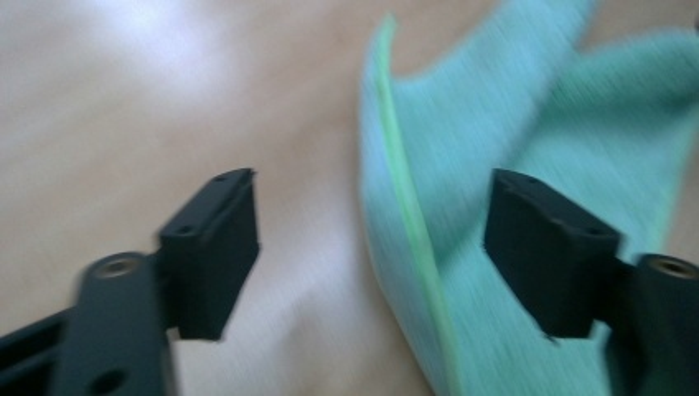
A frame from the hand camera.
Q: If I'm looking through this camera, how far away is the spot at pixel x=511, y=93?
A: 7.9 inches
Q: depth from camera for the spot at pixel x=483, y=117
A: 7.6 inches
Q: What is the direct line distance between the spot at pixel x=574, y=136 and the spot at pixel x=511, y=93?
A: 1.7 inches
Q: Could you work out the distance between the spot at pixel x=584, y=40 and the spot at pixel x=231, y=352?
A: 11.0 inches
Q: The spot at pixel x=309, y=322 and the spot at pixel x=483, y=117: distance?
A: 5.4 inches
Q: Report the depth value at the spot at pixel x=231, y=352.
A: 5.7 inches
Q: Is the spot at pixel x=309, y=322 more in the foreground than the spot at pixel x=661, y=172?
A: yes
